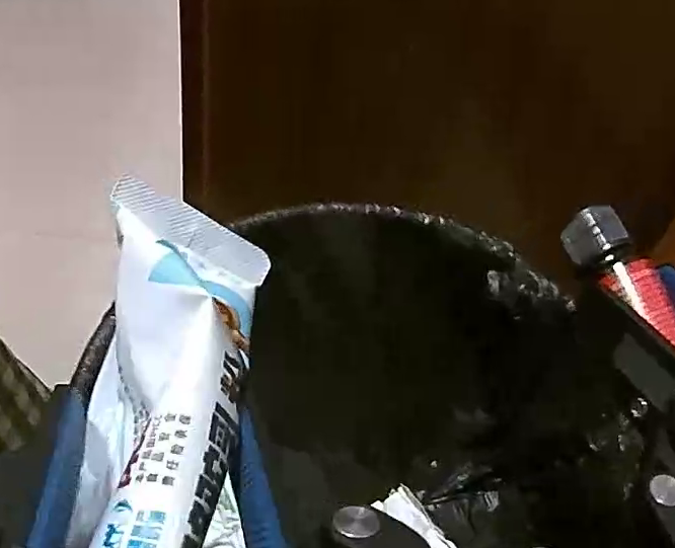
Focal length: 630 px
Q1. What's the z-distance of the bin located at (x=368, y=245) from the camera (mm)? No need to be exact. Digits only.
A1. 277

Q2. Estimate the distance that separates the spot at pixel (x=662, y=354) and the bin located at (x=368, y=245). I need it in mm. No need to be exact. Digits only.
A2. 165

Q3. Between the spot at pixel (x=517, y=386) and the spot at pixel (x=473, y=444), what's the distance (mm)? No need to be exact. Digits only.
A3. 39

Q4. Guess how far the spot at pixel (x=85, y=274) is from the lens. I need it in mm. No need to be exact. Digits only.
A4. 905

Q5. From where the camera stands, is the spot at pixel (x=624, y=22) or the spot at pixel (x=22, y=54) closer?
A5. spot at pixel (x=624, y=22)

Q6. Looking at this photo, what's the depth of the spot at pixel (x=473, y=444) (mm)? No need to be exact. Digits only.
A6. 303

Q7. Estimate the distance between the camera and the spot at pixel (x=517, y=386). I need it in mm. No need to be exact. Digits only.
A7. 286

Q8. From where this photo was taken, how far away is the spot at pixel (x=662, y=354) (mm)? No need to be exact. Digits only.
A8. 126

